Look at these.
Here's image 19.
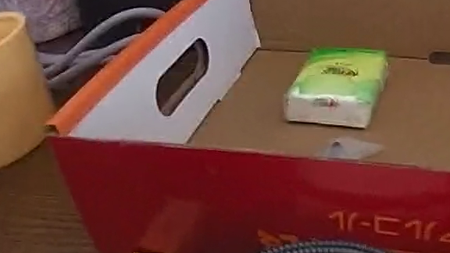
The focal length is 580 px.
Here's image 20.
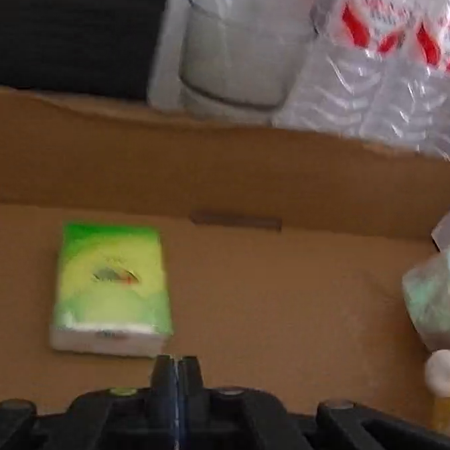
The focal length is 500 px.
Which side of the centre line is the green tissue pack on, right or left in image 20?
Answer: left
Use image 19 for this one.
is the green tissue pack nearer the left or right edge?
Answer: right
